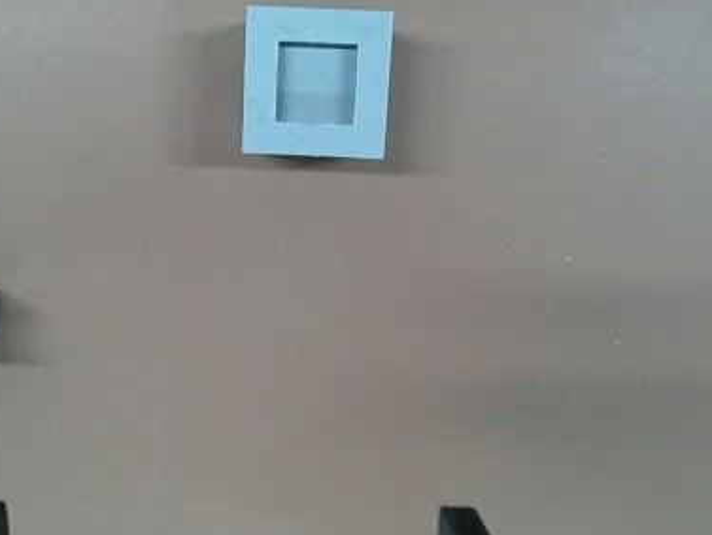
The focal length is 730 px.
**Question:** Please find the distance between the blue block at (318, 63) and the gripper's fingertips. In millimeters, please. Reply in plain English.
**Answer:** Roughly 353 millimetres.

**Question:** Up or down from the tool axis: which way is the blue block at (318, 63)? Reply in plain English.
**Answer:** It's up.

